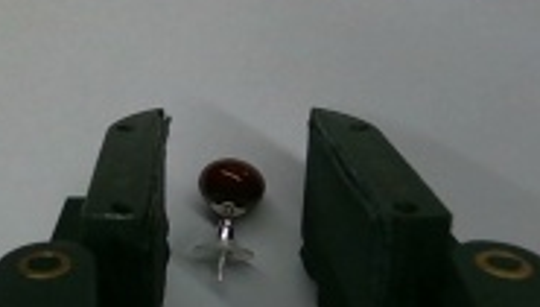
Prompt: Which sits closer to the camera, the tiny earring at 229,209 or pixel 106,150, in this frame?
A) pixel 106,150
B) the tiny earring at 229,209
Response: A) pixel 106,150

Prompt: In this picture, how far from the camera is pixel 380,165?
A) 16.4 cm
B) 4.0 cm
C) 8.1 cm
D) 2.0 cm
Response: C) 8.1 cm

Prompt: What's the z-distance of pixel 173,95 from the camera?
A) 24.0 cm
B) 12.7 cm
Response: B) 12.7 cm

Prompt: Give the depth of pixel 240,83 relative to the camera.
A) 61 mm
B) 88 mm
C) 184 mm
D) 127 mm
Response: D) 127 mm

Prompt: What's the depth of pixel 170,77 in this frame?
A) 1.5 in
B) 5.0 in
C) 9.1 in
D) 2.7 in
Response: B) 5.0 in

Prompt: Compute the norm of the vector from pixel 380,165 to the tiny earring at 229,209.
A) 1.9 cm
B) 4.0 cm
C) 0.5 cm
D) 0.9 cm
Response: B) 4.0 cm

